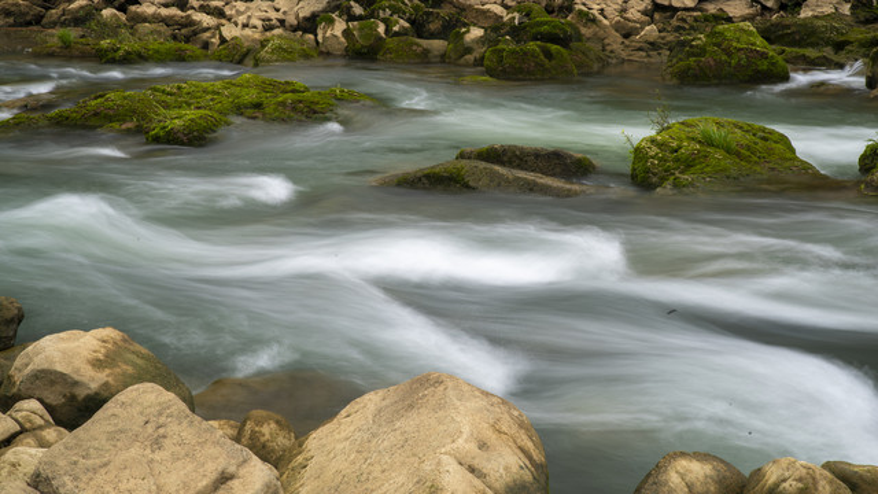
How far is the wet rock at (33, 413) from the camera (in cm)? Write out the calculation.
Opposite edges: (5, 413), (55, 425)
Physical size ≈ 22.2 cm
Apparent size = √((55 − 5)² + (425 − 413)²) = 51 px
Focal length ≈ 740 px
Distance = focal length × physical size / apparent size = 740 × 22.2 / 51 = 322.1 cm
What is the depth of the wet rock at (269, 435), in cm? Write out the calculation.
Opposite edges: (243, 417), (291, 452)
Physical size ≈ 27.4 cm
Apparent size = √((291 − 243)² + (452 − 417)²) = 59 px
Distance = focal length × physical size / apparent size = 740 × 27.4 / 59 = 343.7 cm
